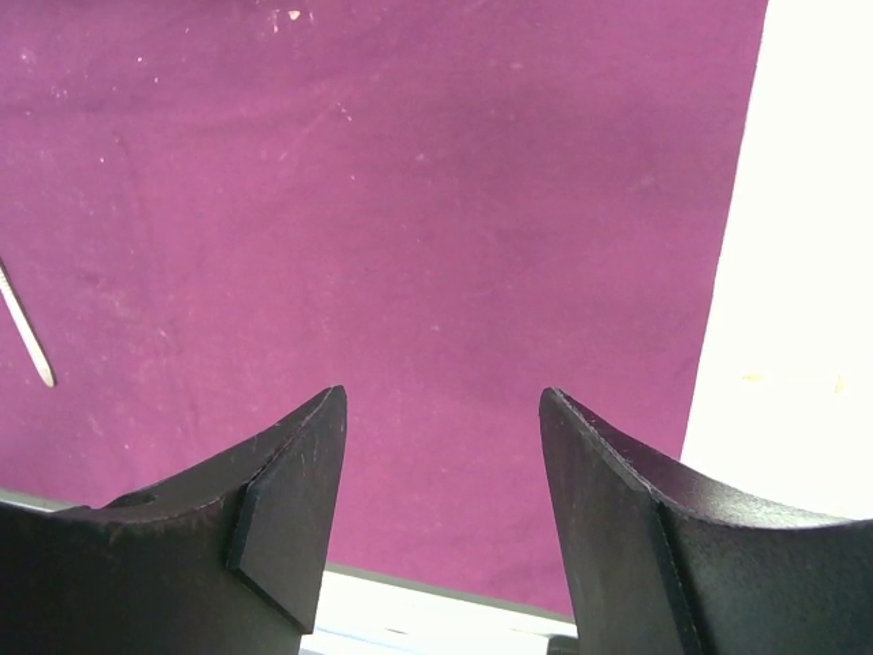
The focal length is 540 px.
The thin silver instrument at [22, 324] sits 36 centimeters from the gripper's fingertips.
